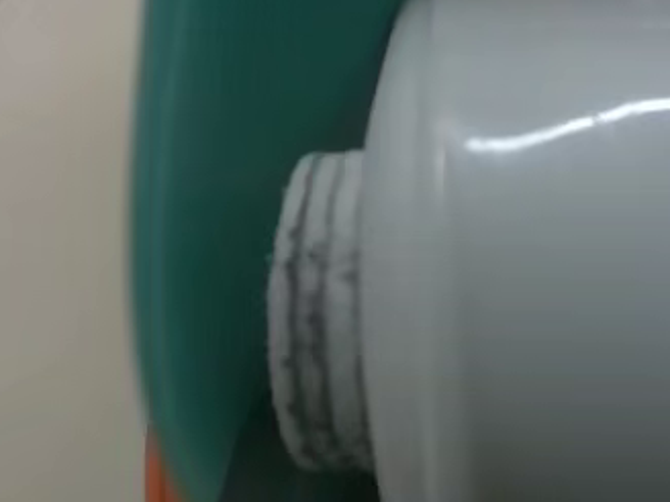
The camera's distance to the box near (668, 376) comes out to 5.6 centimeters.
The spot at (399, 376) has a depth from the camera of 6.1 centimeters.
The camera sees the spot at (630, 192) at a depth of 5.8 centimeters.
The z-distance from the camera to the spot at (333, 247) is 6.6 centimeters.
Relative to the camera, the spot at (19, 1) sits at a depth of 41.1 centimeters.
